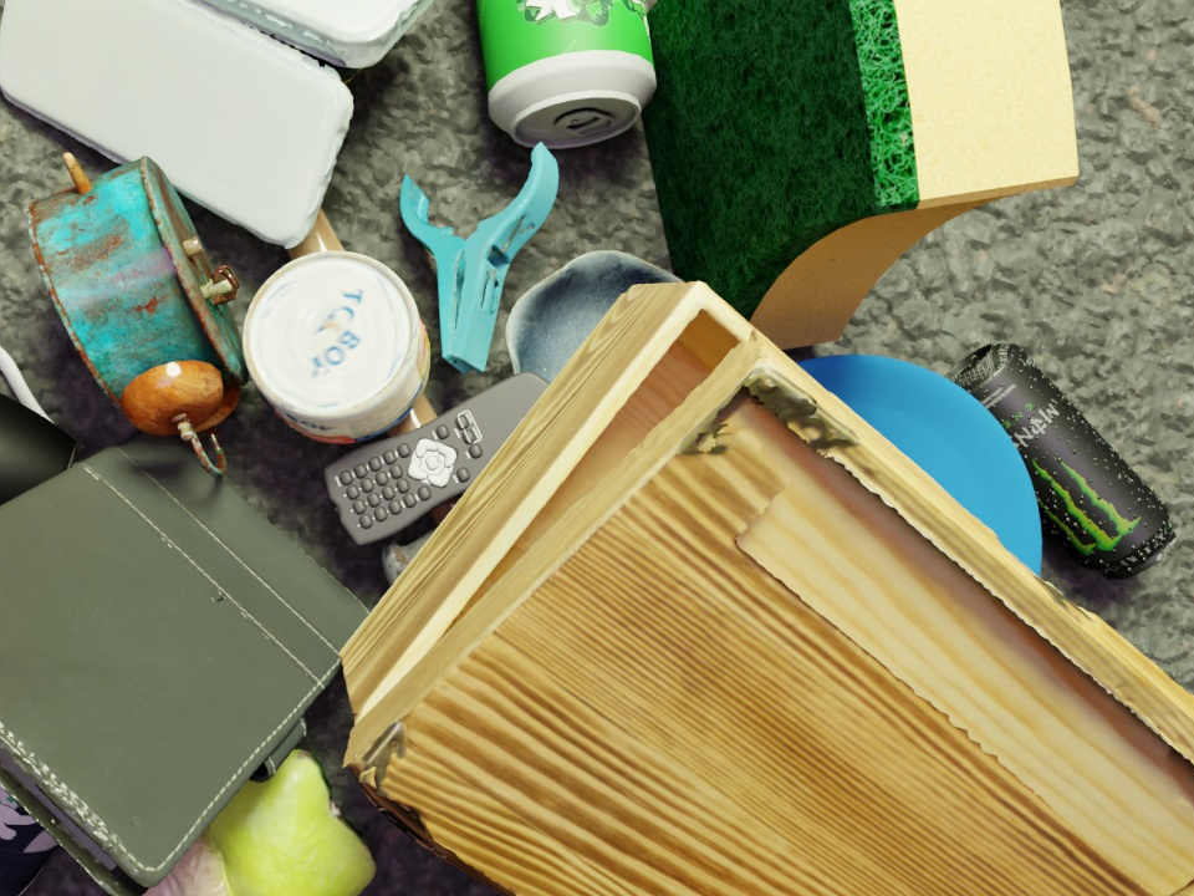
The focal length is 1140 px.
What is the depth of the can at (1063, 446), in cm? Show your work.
Edge pixels: (963, 359), (1151, 566)
Actual size across the view ~ 15.0 cm
Size in the image = sqrt((1151 - 963)**2 + (566 - 359)**2) = 280 px
Depth = focal length * actual size / size in the image = 1140 * 15.0 / 280 = 61.1 cm
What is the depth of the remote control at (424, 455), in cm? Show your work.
Edge pixels: (329, 496), (547, 386)
Actual size across the view ~ 12.0 cm
Size in the image = sqrt((547 - 329)**2 + (496 - 386)**2) = 244 px
Depth = focal length * actual size / size in the image = 1140 * 12.0 / 244 = 56.1 cm
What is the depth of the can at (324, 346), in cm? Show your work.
Edge pixels: (335, 251), (335, 444)
Actual size across the view ~ 9.3 cm
Size in the image = 444 - 251 = 193 px
Depth = focal length * actual size / size in the image = 1140 * 9.3 / 193 = 54.9 cm
